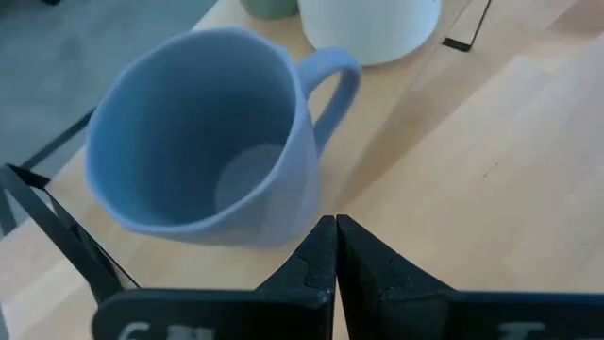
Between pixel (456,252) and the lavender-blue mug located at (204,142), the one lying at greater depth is pixel (456,252).
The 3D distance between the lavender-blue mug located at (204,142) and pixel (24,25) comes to 255.3 cm.
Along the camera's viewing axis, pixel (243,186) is 17.3 cm out.
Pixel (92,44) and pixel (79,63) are 13.7 cm apart.
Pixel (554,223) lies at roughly 30.9 cm from the camera.
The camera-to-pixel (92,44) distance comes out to 171.9 cm.
